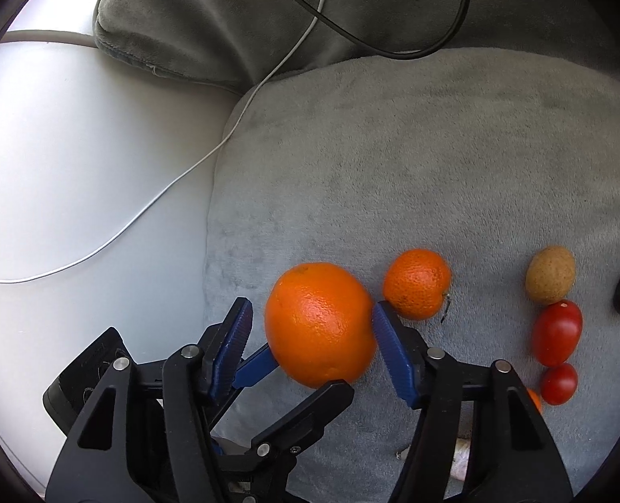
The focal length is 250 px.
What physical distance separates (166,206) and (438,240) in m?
0.250

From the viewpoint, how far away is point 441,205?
0.120 metres

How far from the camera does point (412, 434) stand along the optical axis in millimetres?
124

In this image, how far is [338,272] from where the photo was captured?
13.1 centimetres

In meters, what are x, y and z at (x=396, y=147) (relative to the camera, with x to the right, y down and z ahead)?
(0.053, -0.063, 0.133)

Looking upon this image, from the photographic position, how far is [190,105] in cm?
21.5

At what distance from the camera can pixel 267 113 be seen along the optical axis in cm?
20.0

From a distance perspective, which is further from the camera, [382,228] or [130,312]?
[130,312]

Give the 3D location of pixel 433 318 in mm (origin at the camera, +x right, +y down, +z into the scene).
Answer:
(70, 39, 124)

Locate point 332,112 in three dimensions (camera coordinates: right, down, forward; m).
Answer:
(0.017, -0.102, 0.159)

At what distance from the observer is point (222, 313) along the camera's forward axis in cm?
24.6

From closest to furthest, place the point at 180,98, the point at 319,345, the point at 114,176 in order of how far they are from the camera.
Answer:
the point at 319,345
the point at 114,176
the point at 180,98

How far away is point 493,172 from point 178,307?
0.317 meters

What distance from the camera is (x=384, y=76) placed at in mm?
132

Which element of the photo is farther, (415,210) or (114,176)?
(114,176)

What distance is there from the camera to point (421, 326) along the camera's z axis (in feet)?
0.421

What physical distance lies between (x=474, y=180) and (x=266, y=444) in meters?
0.165

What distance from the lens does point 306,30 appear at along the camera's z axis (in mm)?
137

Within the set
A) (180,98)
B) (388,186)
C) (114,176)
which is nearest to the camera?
(388,186)

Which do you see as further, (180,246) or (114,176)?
(180,246)

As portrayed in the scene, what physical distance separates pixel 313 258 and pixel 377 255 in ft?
0.158

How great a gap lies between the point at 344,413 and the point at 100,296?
0.824ft

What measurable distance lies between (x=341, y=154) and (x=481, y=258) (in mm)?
110
